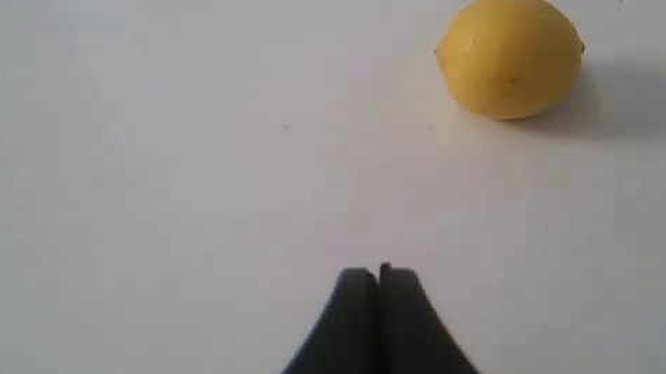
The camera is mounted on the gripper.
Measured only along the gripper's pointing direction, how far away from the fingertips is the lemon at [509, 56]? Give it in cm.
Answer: 17.4 cm
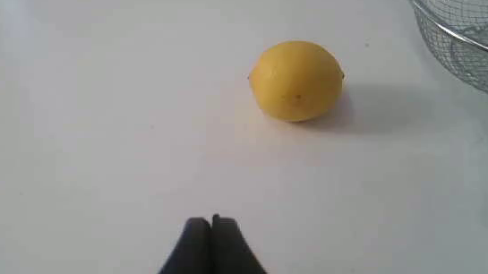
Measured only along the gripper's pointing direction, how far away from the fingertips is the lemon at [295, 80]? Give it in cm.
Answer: 17.4 cm
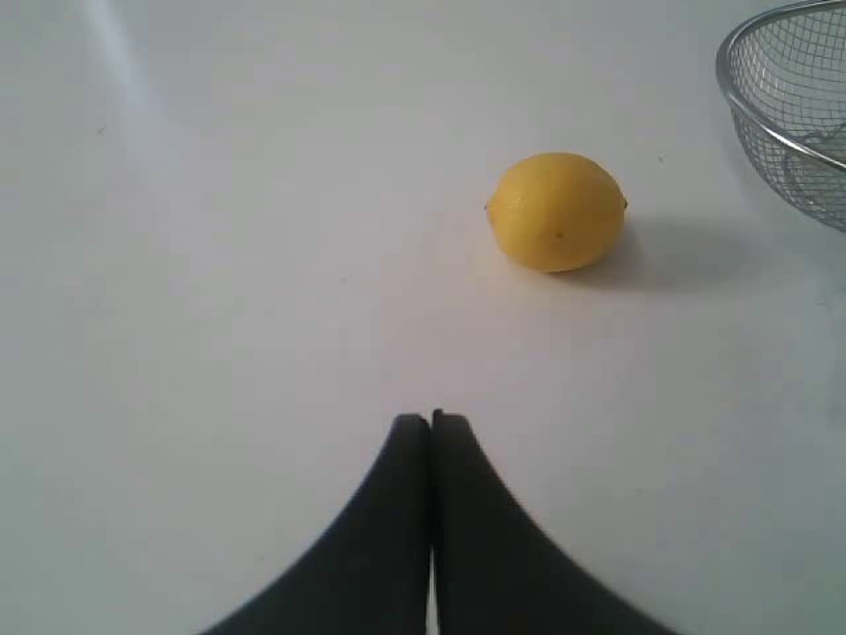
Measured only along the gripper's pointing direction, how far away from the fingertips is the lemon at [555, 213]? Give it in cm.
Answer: 17.3 cm
